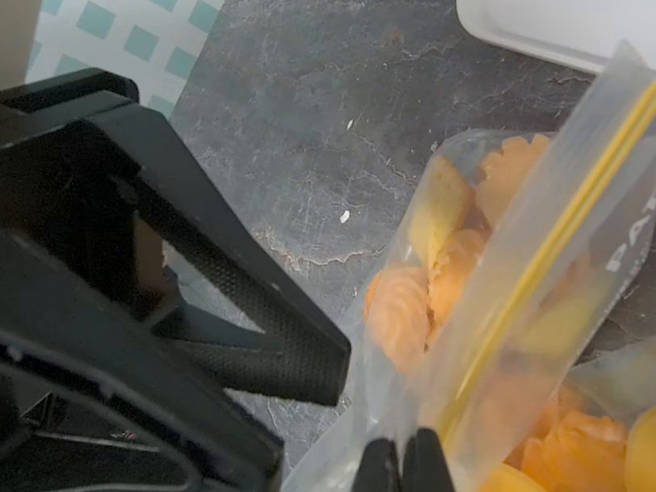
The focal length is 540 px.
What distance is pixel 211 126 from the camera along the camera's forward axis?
51.5 cm

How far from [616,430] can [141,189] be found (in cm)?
14.6

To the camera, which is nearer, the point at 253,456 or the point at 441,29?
the point at 253,456

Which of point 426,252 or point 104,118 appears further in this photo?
point 426,252

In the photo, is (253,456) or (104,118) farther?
(104,118)

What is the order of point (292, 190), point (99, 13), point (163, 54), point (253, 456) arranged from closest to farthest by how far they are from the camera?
point (253, 456) → point (292, 190) → point (99, 13) → point (163, 54)

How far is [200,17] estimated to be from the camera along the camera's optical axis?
2.122ft

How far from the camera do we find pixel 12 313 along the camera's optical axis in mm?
102

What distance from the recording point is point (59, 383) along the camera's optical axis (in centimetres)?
11.1

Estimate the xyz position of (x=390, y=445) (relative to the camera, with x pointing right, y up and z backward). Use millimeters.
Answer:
(11, -31, -96)

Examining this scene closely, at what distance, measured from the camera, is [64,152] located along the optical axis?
133 millimetres

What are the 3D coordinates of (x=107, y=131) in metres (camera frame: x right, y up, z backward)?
(-0.053, 0.027, -0.137)

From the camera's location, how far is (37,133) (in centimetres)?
12.5

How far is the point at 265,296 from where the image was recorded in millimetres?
137

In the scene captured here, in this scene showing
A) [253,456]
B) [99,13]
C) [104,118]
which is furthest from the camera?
[99,13]

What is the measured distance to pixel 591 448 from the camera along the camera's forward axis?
0.533ft

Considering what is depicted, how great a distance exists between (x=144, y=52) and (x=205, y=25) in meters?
0.077

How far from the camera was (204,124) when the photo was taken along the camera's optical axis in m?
0.529

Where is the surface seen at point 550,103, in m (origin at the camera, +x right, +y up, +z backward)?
(0.104, 0.063, -0.237)

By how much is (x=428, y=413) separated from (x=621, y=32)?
189 millimetres

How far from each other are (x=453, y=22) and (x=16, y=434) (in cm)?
26.7

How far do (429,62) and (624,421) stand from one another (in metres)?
0.212
